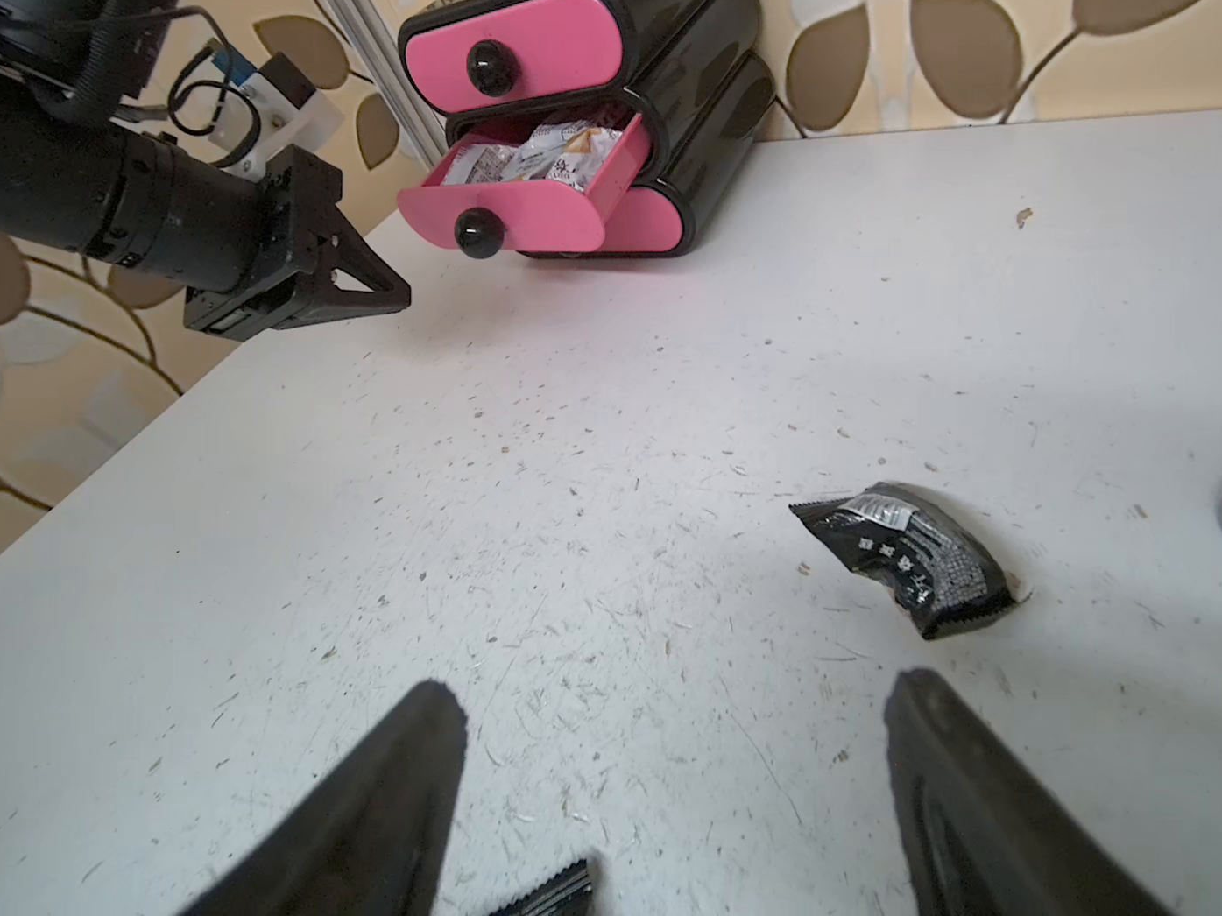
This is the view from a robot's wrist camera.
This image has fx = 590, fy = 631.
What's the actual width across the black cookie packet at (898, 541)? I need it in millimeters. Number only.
34
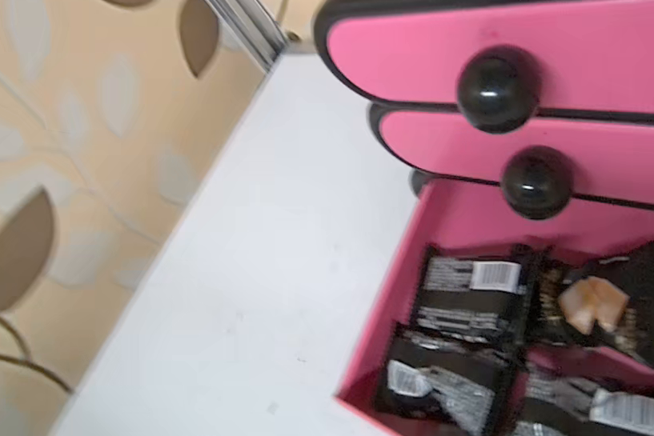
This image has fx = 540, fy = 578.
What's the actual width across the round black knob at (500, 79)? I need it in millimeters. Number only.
28
